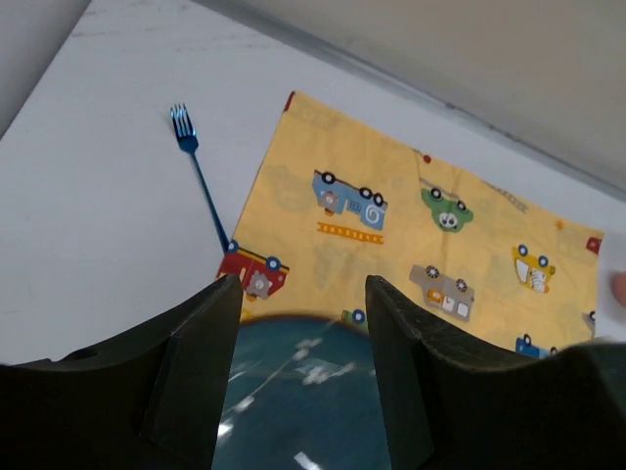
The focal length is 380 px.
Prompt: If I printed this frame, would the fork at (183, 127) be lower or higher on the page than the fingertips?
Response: The fork at (183, 127) is higher in the frame.

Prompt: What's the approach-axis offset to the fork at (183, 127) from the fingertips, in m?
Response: Counting only the direction the gripper points, the fork at (183, 127) is ahead of the jaw tips by 0.327 m.

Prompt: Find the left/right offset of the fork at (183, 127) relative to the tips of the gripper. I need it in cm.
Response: For the fingers to line up with the fork at (183, 127), the hand should shift 15.8 cm to the left.

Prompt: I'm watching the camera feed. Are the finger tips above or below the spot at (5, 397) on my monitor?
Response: The finger tips appear above the spot at (5, 397) in the image.

